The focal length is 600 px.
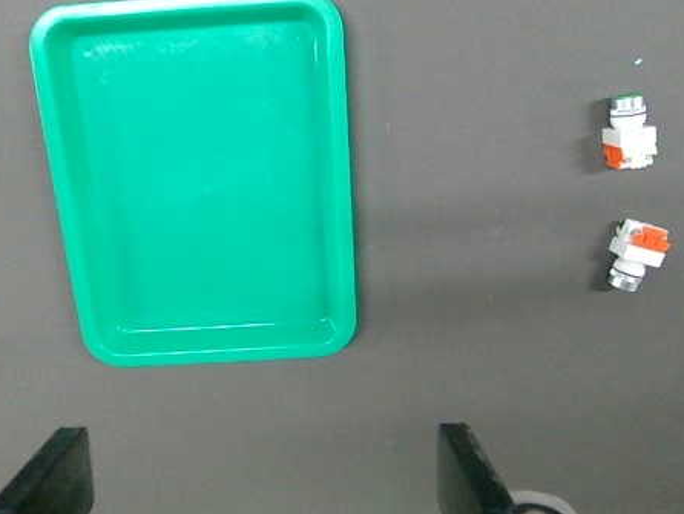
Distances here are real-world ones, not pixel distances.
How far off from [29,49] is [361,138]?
29.4 cm

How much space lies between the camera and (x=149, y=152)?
0.53 meters

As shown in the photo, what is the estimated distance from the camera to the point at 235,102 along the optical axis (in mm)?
523

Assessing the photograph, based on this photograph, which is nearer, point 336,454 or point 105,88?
point 105,88

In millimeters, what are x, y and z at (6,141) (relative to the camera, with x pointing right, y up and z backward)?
(-309, 106, -523)

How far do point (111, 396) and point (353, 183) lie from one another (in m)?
0.34

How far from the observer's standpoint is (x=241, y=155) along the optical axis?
53.8 centimetres

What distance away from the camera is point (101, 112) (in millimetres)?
519

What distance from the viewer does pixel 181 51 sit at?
1.665ft

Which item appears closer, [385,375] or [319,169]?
[319,169]

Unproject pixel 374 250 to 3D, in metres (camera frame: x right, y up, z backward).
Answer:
(0.031, 0.006, -0.575)

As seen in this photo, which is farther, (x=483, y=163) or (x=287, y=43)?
(x=483, y=163)

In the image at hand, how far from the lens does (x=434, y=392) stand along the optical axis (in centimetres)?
62.6

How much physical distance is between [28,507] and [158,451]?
558mm

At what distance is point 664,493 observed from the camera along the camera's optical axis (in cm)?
68.0

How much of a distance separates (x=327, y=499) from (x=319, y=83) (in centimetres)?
44.4

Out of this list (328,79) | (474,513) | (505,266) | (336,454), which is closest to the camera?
(474,513)

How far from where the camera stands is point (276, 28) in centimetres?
50.6

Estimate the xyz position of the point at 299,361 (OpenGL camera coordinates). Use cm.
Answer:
(-4.4, -10.6, -60.7)

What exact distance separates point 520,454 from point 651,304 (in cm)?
20.7

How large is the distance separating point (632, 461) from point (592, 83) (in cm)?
40.6

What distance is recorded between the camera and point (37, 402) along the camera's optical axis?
1.993ft

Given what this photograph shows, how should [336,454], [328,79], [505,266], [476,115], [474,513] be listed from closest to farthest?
[474,513] < [328,79] < [476,115] < [505,266] < [336,454]
